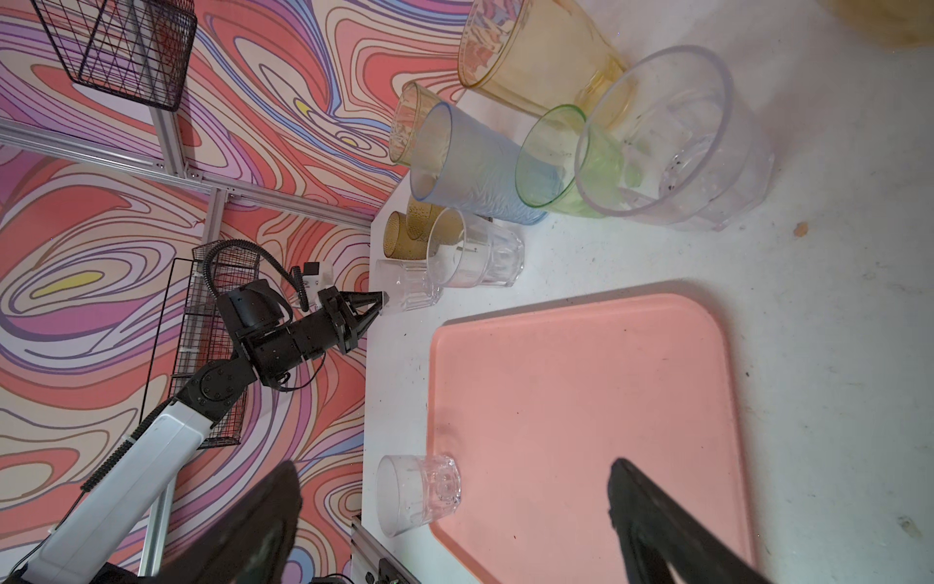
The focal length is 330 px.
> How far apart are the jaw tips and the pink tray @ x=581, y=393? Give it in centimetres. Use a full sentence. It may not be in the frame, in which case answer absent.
The distance from the fingertips to the pink tray @ x=581, y=393 is 23.0cm.
